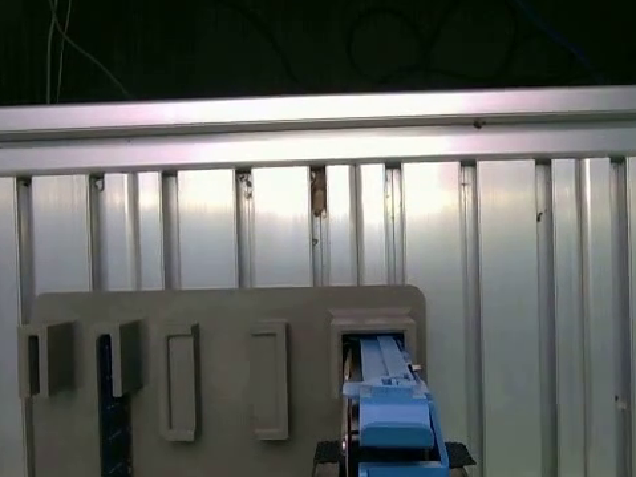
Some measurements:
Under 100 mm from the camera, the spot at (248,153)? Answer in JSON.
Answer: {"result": false}
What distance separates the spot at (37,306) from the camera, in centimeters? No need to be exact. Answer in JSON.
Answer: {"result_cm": 28}
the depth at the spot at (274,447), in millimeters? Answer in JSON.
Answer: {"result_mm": 270}
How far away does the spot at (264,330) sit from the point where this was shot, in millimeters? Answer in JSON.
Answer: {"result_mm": 265}
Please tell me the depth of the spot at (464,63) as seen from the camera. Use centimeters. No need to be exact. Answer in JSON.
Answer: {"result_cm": 111}
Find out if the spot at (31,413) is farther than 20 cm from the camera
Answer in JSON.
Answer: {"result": true}
